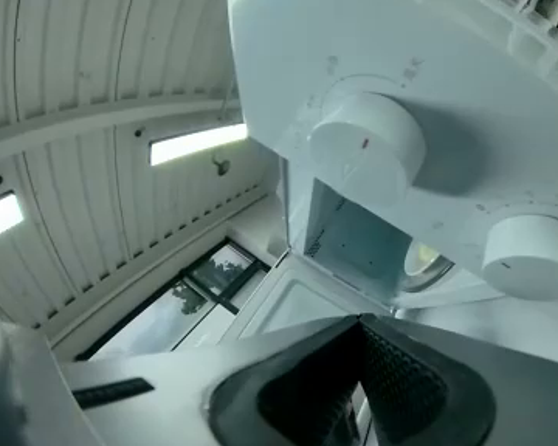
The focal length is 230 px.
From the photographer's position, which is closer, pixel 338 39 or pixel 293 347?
pixel 338 39

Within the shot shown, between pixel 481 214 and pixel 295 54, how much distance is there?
0.083 m

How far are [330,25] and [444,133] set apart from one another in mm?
43

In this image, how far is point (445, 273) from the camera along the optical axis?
8.41 inches

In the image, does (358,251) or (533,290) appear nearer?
(533,290)

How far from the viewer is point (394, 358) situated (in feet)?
0.237

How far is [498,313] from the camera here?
0.503 feet

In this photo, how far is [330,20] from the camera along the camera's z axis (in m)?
0.047

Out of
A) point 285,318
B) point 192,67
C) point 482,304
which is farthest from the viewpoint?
point 192,67

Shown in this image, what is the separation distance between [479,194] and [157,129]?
7.898ft

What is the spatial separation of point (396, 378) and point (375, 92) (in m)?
0.099

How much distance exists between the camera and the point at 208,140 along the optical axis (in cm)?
209.8

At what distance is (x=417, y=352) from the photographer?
64mm

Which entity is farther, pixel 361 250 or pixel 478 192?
pixel 361 250

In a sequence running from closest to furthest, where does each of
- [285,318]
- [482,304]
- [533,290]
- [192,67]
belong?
[533,290] → [482,304] → [285,318] → [192,67]

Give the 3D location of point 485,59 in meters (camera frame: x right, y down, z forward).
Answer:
(0.040, -0.035, 0.029)

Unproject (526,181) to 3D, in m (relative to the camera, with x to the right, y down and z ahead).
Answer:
(0.067, -0.011, 0.040)

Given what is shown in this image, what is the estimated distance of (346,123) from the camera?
0.053 m

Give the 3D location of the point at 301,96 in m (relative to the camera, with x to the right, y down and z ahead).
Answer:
(0.006, -0.044, 0.076)

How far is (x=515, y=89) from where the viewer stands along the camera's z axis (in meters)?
0.028

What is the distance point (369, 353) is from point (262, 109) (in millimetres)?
114

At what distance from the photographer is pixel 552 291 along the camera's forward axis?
4.2cm
